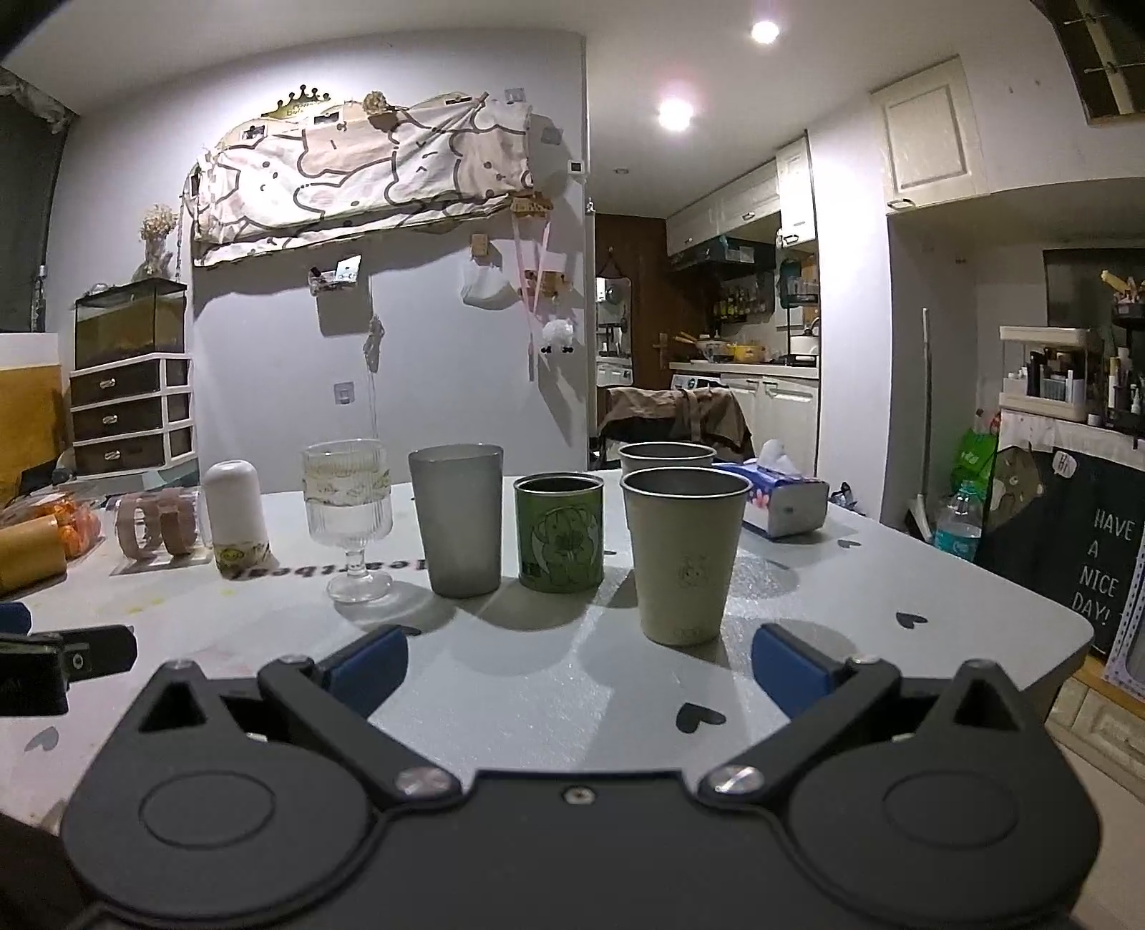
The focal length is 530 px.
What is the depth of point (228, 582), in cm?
41.4
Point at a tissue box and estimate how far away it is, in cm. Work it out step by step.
Pixel: (785, 505)
Opposite edges: (758, 531), (776, 471)
Size in pixels = √((776 − 758)² + (531 − 471)²) = 63 px
True size ≈ 6.3 cm
Depth = focal length × true size ÷ size in pixels = 530 × 6.3 ÷ 63 = 53.0 cm
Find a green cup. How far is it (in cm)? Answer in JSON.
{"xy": [562, 505], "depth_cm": 40.0}
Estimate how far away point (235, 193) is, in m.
1.024
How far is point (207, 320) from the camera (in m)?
1.121
